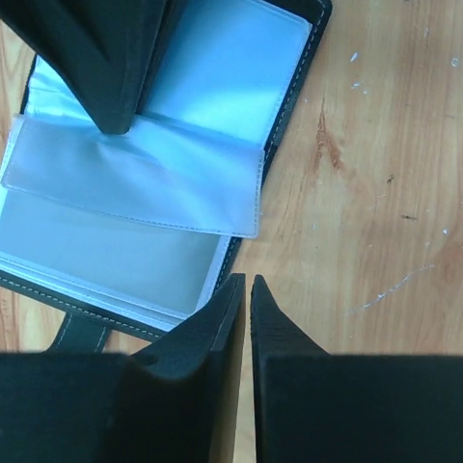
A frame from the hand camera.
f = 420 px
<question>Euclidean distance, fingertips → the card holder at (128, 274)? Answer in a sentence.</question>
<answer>The gap is 0.054m.</answer>
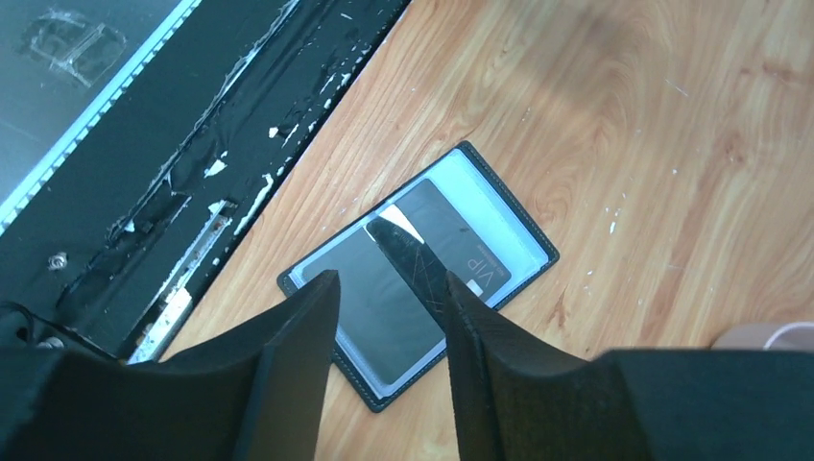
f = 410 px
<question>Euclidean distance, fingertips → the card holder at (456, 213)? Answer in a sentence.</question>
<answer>The gap is 0.131m.</answer>
